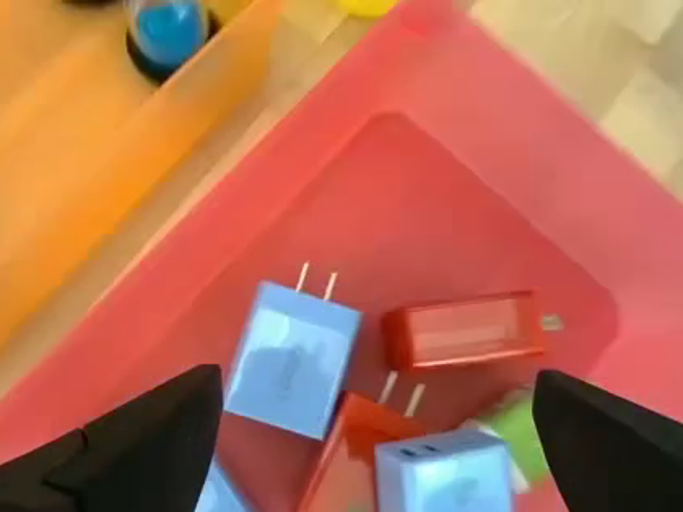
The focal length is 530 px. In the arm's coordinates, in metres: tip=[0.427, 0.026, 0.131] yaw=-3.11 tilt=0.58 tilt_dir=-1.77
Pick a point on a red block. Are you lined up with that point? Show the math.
Red block: at (347, 464)
Going straight down, the gripper lands at: (314, 399)
Error right in the image ≈ 0.013 m
Error up in the image ≈ -0.025 m
Image right, in the arm's axes = (cos(yaw), sin(yaw)) = (cos(-3.11), sin(-3.11)) = (-1.000, -0.032)
Image up, in the arm's axes = (-sin(yaw), cos(yaw)) = (0.032, -1.000)
Move = error right × image right + error up × image up = 0.013 × (-1.000, -0.032) + (-0.025) × (0.032, -1.000) = (-0.014, 0.025) m
Target = tip + move = (0.427, 0.026) + (-0.014, 0.025) = (0.413, 0.051) m
Length of the move = √((-0.014)² + 0.025²) = 0.029 m
Lined up (within 0.02 m)? 0.029 ≥ 0.02, so no
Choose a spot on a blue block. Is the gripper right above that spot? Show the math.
Blue block: at (295, 358)
Going straight down, the gripper lands at: (314, 399)
Error right in the image ≈ -0.007 m
Error up in the image ≈ 0.017 m
Image right, in the arm's axes = (cos(yaw), sin(yaw)) = (cos(-3.11), sin(-3.11)) = (-1.000, -0.032)
Image up, in the arm's axes = (-sin(yaw), cos(yaw)) = (0.032, -1.000)
Move = error right × image right + error up × image up = -0.007 × (-1.000, -0.032) + 0.017 × (0.032, -1.000) = (0.008, -0.017) m
Target = tip + move = (0.427, 0.026) + (0.008, -0.017) = (0.435, 0.009) m
Length of the move = √(0.008² + (-0.017)²) = 0.019 m
Lined up (within 0.02 m)? 0.019 < 0.02, so yes
